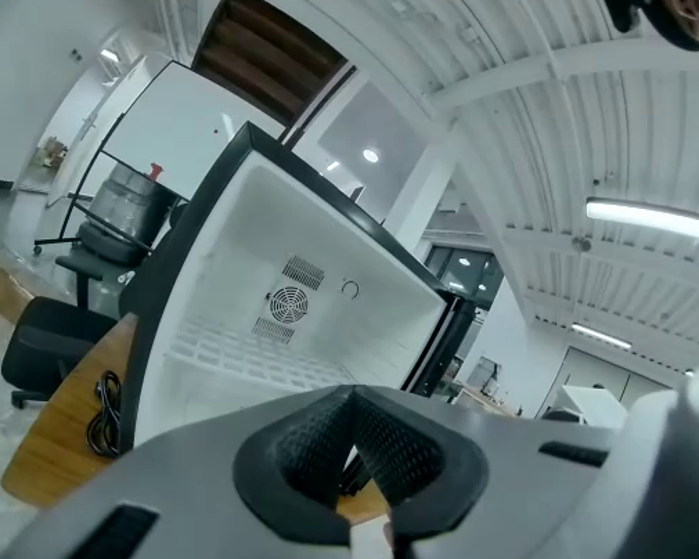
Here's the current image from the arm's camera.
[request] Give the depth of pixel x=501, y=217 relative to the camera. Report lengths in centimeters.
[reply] 230.1 cm.
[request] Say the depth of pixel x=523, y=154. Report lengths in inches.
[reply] 54.3 in.
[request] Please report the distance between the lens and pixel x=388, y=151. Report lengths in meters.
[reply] 2.282 m.
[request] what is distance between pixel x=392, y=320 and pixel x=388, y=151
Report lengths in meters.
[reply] 2.497 m.
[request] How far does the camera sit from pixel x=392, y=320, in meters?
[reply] 0.427 m.
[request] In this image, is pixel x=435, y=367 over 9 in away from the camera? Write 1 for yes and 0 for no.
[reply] 1
